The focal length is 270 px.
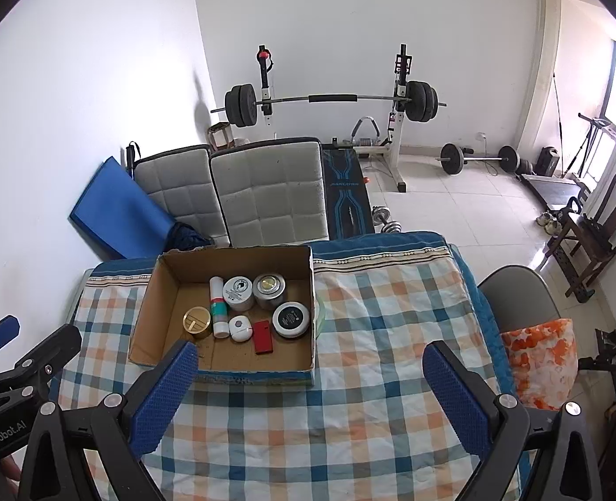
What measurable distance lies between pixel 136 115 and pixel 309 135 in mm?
1507

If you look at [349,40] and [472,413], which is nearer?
[472,413]

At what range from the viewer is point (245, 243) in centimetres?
108.9

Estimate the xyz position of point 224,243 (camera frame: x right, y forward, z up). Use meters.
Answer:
(-0.365, 1.145, 0.031)

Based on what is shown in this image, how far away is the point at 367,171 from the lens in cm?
219.7

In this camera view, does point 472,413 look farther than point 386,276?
No

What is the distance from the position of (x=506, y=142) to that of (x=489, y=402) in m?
3.193

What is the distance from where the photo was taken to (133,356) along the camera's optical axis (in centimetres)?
38.8

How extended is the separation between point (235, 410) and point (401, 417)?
0.979 feet

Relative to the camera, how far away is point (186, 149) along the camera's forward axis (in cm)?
93.3

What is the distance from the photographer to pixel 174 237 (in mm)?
1048

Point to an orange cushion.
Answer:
[544, 361]

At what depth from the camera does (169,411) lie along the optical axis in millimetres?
79

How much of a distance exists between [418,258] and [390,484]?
1.579 feet

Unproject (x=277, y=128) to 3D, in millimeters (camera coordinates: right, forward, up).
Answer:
(-254, 2127, 1030)

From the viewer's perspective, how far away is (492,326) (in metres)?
0.468

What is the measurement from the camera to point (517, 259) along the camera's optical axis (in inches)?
58.43

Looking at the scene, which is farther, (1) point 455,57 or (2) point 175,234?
(1) point 455,57
